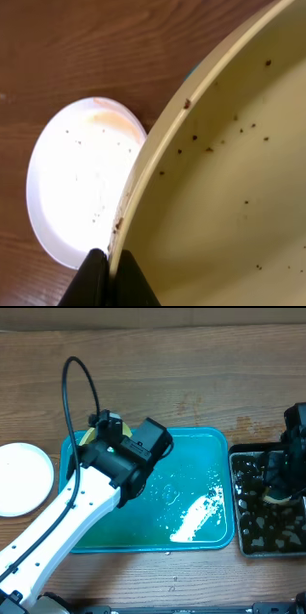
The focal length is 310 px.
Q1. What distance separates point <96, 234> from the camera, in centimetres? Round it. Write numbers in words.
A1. Thirty-four centimetres.

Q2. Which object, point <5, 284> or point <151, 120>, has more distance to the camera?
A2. Point <5, 284>.

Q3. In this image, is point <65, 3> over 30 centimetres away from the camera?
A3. Yes.

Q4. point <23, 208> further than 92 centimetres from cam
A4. No.

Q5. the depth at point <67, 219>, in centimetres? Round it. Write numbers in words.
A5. Thirty-seven centimetres.

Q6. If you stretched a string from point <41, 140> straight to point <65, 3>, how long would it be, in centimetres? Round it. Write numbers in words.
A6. Twenty centimetres.

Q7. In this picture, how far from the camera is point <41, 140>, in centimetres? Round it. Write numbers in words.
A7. Thirty-nine centimetres.

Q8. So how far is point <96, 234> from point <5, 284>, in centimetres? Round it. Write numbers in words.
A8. Twenty-one centimetres.

